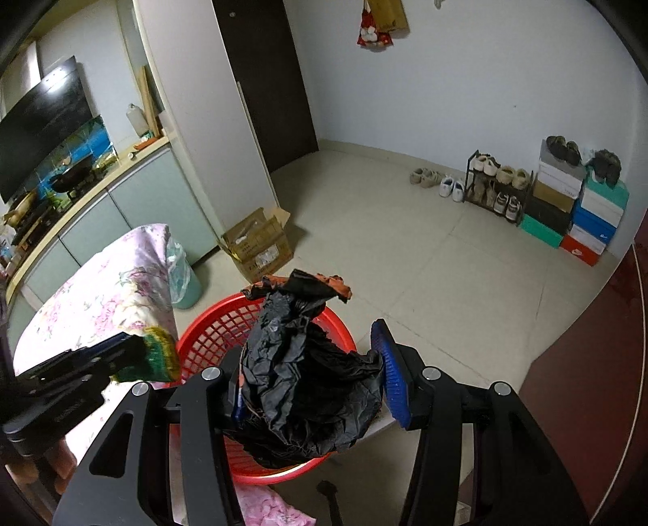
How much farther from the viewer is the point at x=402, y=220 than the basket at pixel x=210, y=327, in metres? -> About 1.066 metres.
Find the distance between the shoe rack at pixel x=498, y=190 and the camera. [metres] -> About 1.142 metres.
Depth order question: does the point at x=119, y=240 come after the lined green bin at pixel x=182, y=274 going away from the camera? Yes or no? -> No.
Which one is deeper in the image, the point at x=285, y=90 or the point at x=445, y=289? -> The point at x=285, y=90.
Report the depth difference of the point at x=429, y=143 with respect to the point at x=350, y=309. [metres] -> About 0.502 metres.
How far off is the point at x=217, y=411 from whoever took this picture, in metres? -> About 0.061 metres.
